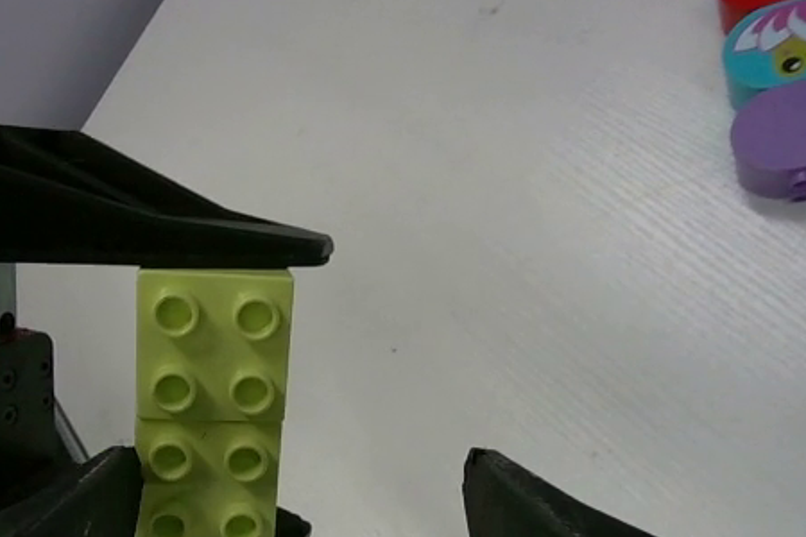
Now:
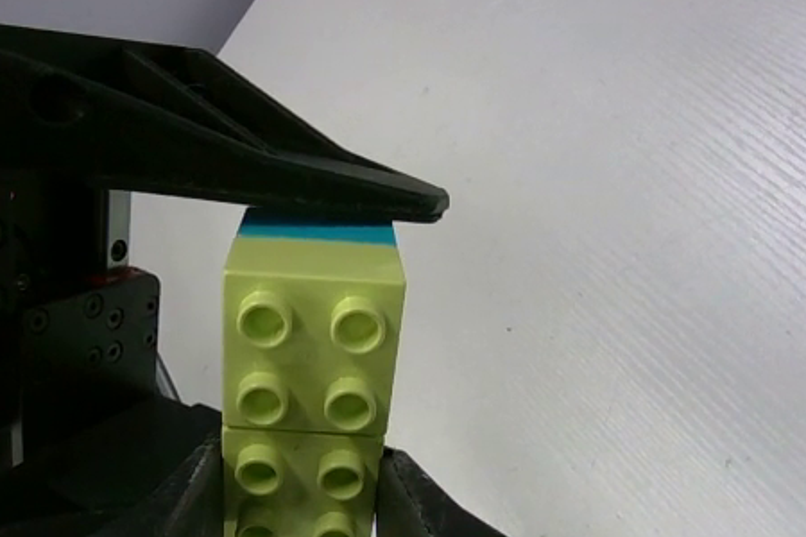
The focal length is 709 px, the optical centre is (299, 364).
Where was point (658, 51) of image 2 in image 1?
[503, 90]
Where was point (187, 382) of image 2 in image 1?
[88, 425]
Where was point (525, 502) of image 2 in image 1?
[421, 511]
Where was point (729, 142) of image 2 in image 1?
[570, 169]
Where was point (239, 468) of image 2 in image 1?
moved
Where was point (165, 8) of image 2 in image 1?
[45, 57]
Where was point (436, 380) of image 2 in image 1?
[330, 403]
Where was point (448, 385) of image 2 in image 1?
[342, 407]
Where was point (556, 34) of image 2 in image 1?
[415, 77]
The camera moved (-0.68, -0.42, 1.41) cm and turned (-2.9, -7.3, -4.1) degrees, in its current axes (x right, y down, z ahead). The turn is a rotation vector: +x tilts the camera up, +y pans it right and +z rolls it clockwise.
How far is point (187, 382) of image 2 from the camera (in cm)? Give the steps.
In image 1: (88, 425)
Lens distortion: small
Corrected for the turn = (88, 425) rotated by (2.9, 7.3, 4.1) degrees = (181, 376)
Disparity in x = 181 - 187 = -6 px, too small to triangulate
Depth by eye ≈ 55.4 cm
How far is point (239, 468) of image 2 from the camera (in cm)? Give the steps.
In image 1: it moved, so can't triangulate
Depth by eye ≈ 13.7 cm
